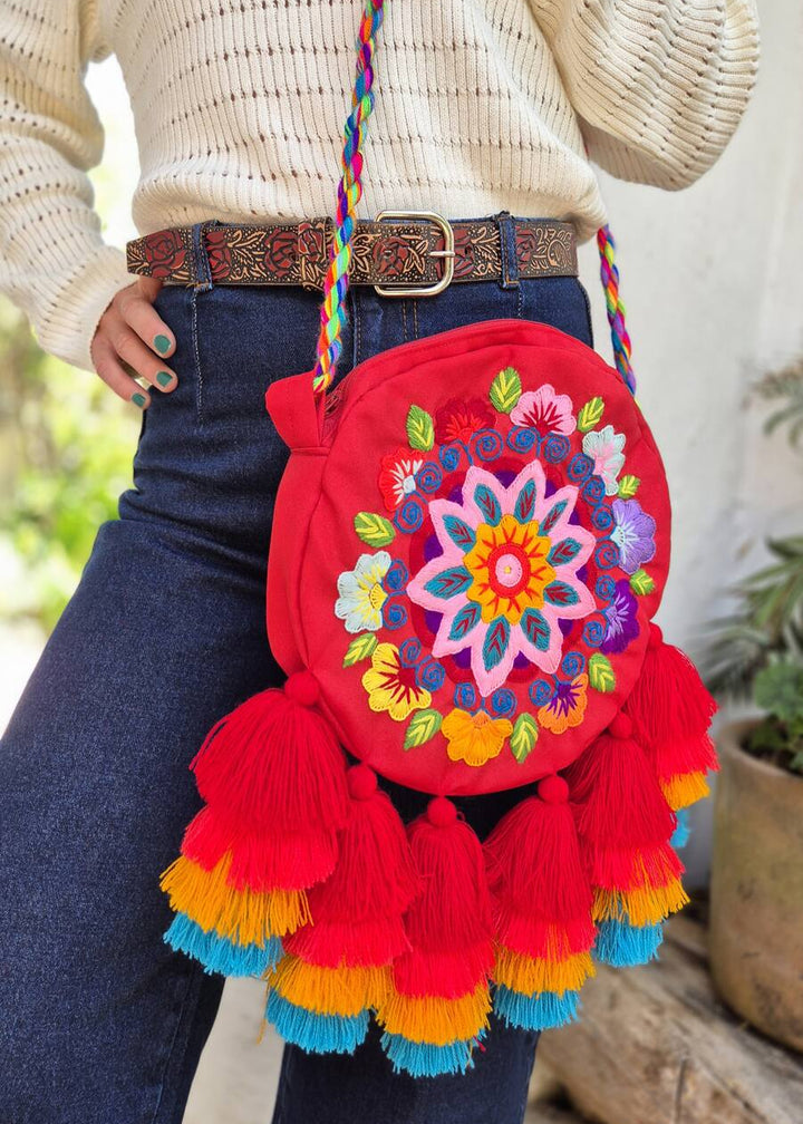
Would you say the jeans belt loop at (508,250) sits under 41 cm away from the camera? Nope
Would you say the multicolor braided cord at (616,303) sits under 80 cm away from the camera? Nope
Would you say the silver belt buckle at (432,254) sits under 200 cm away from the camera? Yep
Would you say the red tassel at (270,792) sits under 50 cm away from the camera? Nope
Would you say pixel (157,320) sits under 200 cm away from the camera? Yep
